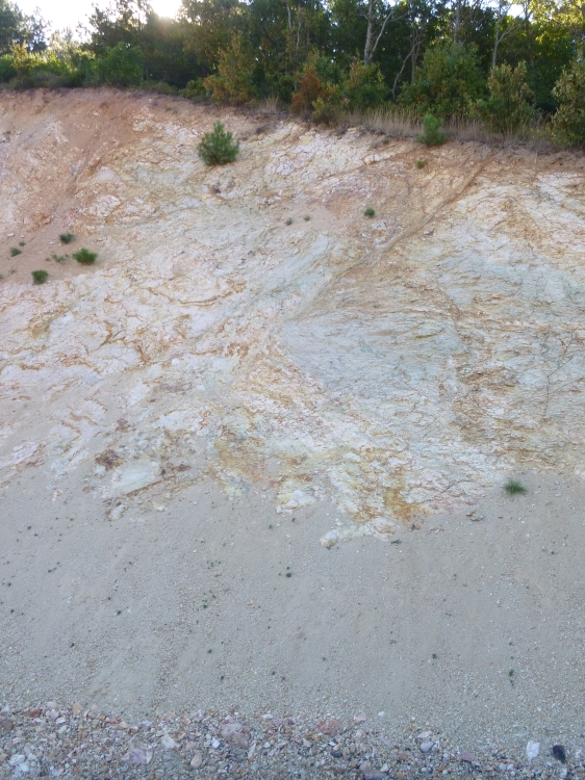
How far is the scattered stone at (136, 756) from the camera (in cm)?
560.5
